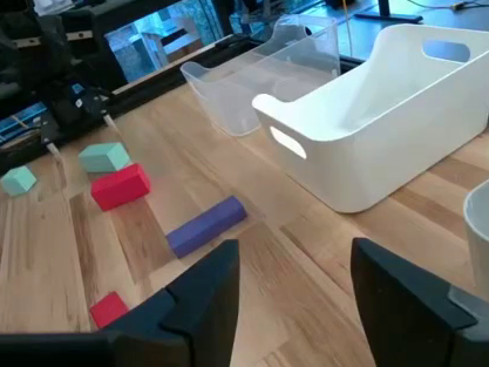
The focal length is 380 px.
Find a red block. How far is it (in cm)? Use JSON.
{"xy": [122, 185], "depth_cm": 44.0}
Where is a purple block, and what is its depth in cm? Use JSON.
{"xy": [216, 221], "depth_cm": 35.2}
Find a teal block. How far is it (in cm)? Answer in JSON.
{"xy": [18, 181], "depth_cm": 55.4}
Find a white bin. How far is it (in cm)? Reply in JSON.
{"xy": [365, 133], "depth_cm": 27.2}
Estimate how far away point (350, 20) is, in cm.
346.1
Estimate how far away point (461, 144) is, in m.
0.344
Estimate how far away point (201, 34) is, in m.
3.317
